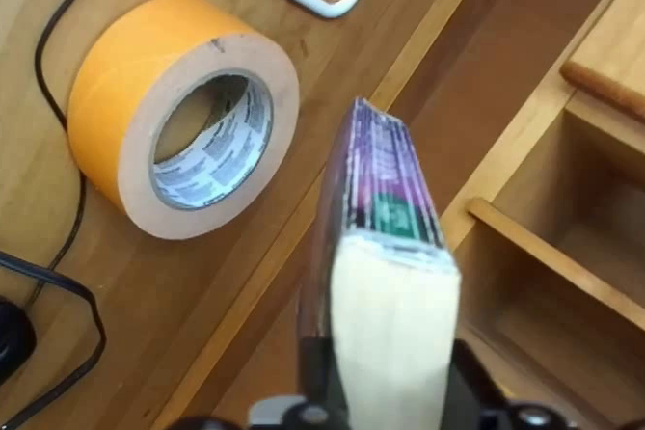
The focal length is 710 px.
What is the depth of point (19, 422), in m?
0.483
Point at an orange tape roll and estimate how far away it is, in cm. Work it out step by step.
Position in the image: (144, 88)
Edges: (114, 205), (246, 24)
Size in the image = sqrt((246 - 114)^2 + (205 - 24)^2) = 224 px
Actual size: about 11.0 cm
Depth = focal length * actual size / size in the image = 710 * 11.0 / 224 = 34.9 cm
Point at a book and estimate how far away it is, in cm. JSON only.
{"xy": [394, 309], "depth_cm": 16.5}
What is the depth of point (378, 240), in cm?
17.0
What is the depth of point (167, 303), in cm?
51.1
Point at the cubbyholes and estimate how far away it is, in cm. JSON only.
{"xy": [635, 313], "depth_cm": 33.1}
